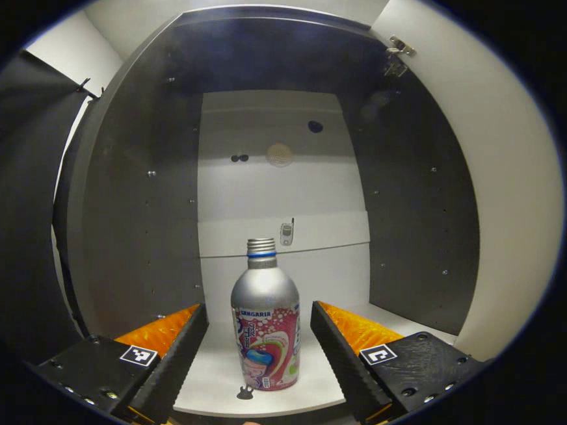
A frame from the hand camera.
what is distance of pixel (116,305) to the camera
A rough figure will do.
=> 92 mm
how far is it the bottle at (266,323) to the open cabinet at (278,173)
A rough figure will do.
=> 298 mm
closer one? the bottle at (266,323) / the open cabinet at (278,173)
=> the bottle
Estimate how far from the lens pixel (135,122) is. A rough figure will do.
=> 128 mm
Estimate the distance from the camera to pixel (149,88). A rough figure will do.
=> 139 mm
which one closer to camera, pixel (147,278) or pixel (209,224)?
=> pixel (147,278)
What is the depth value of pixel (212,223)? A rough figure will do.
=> 338 mm
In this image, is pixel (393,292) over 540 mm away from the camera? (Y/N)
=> N
